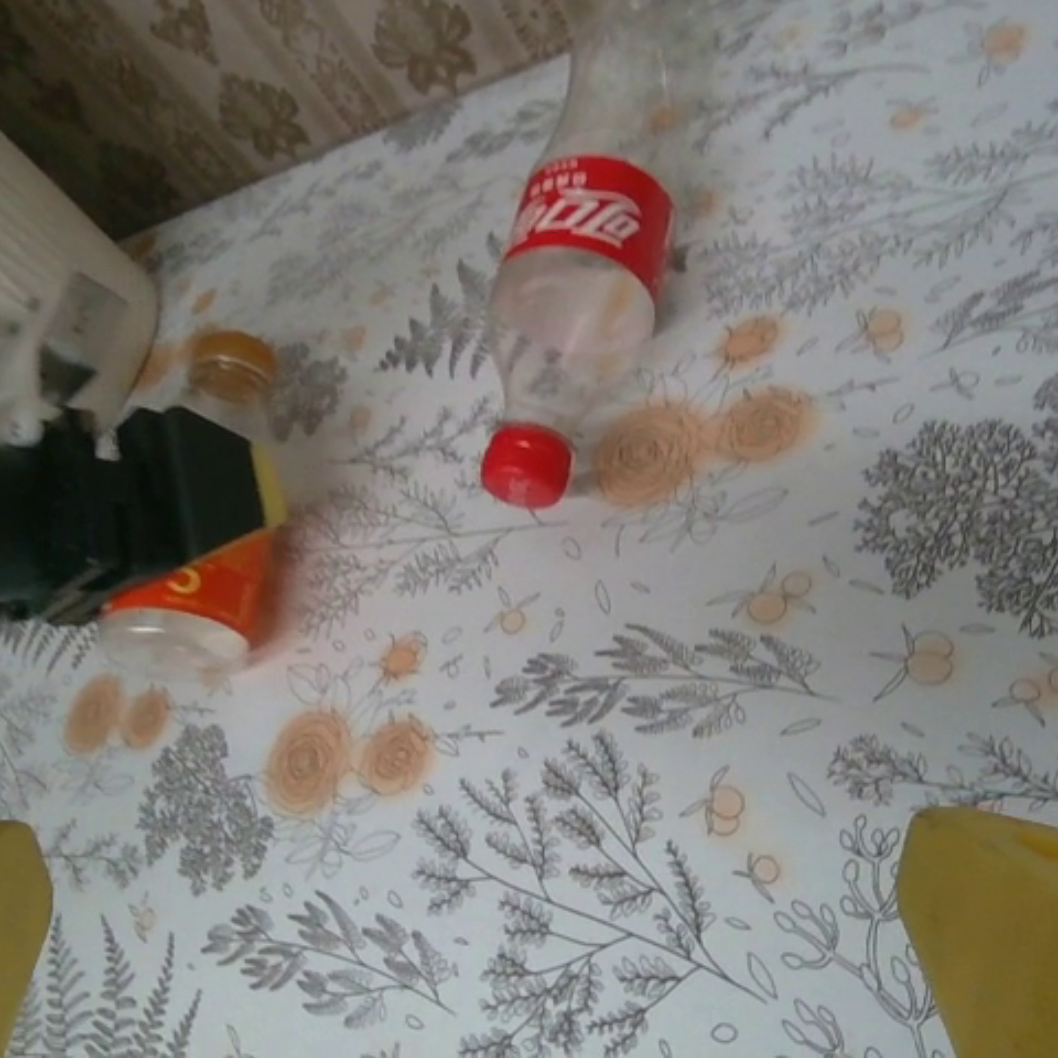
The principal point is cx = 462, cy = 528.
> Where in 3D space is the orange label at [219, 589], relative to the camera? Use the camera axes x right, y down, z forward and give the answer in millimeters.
(-98, 25, 347)
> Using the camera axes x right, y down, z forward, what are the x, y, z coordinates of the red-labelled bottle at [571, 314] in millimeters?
(39, -76, 304)
